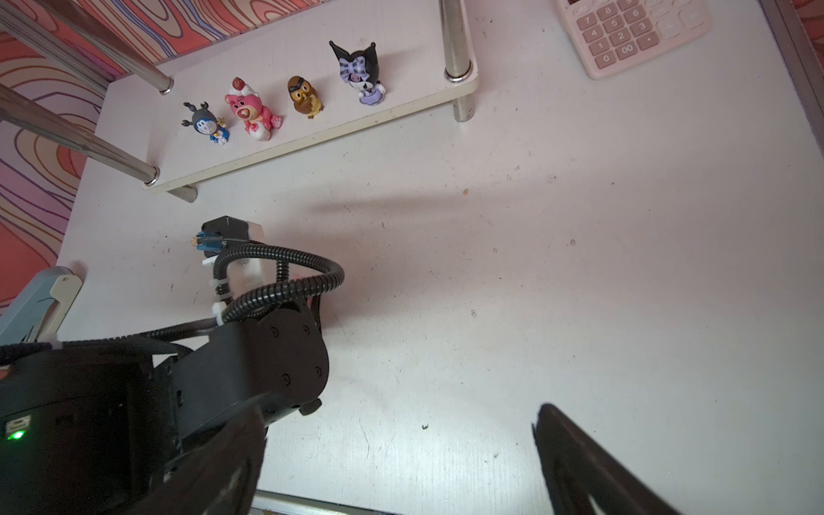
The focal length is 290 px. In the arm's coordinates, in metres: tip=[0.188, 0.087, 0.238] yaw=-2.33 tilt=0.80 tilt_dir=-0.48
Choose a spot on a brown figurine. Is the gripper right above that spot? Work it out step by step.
Brown figurine: pixel (301, 92)
Going straight down, the gripper lands at: (458, 374)
Offset right in the picture ≈ -0.156 m
Offset up in the picture ≈ 0.291 m
Picture right, in the arm's axes = (cos(yaw), sin(yaw)) = (cos(-2.33), sin(-2.33)) = (-0.688, -0.725)
Picture up, in the arm's axes = (-sin(yaw), cos(yaw)) = (0.725, -0.688)
Move = offset right * picture right + offset up * picture up = -0.156 * (-0.688, -0.725) + 0.291 * (0.725, -0.688) = (0.318, -0.087) m
Target = tip + move = (0.188, 0.087) + (0.318, -0.087) = (0.506, 0.000) m
Length of the move = sqrt(0.318^2 + (-0.087)^2) = 0.330 m
Lined up (within 0.02 m)? 0.330 >= 0.02, so no
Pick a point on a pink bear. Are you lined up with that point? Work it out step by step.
Pink bear: pixel (241, 99)
Going straight down, the gripper lands at: (458, 374)
Offset right in the picture ≈ -0.229 m
Offset up in the picture ≈ 0.287 m
Picture right, in the arm's axes = (cos(yaw), sin(yaw)) = (cos(-2.33), sin(-2.33)) = (-0.688, -0.725)
Picture up, in the arm's axes = (-sin(yaw), cos(yaw)) = (0.725, -0.688)
Move = offset right * picture right + offset up * picture up = -0.229 * (-0.688, -0.725) + 0.287 * (0.725, -0.688) = (0.366, -0.031) m
Target = tip + move = (0.188, 0.087) + (0.366, -0.031) = (0.554, 0.056) m
Length of the move = sqrt(0.366^2 + (-0.031)^2) = 0.367 m
Lined up (within 0.02 m)? 0.367 >= 0.02, so no
